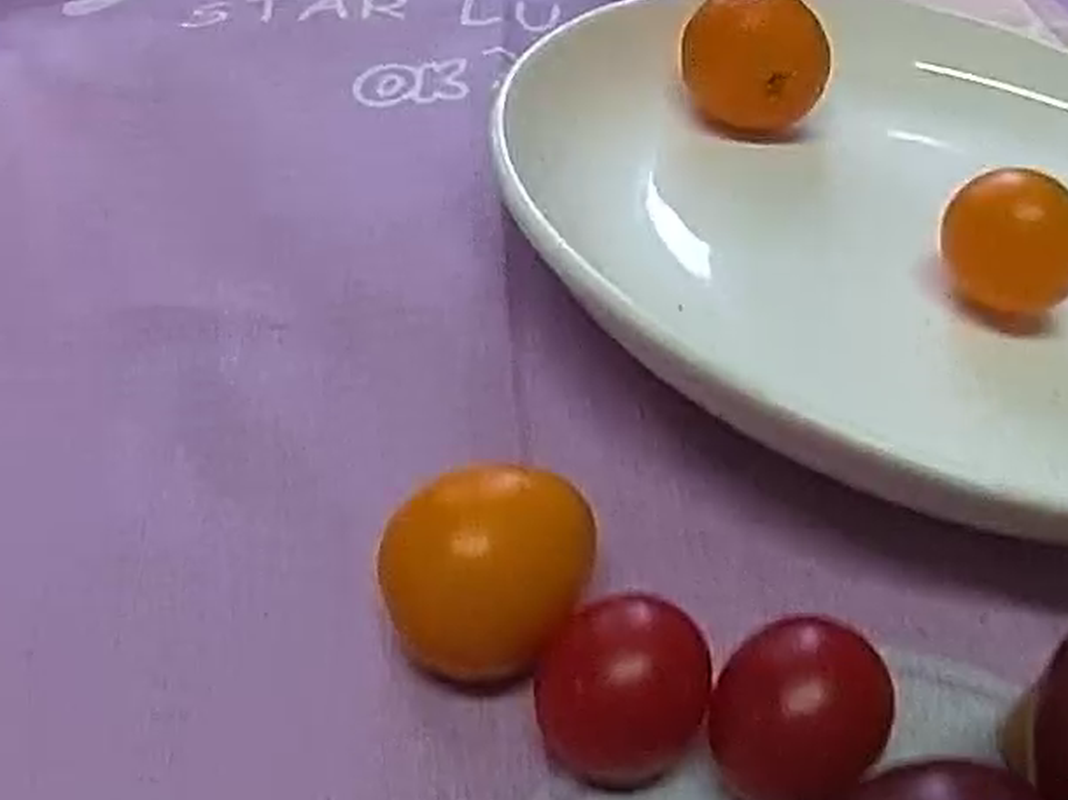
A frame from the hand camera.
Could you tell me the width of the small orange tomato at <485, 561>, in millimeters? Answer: 35 millimeters
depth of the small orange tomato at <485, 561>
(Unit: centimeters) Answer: 17.4 centimeters
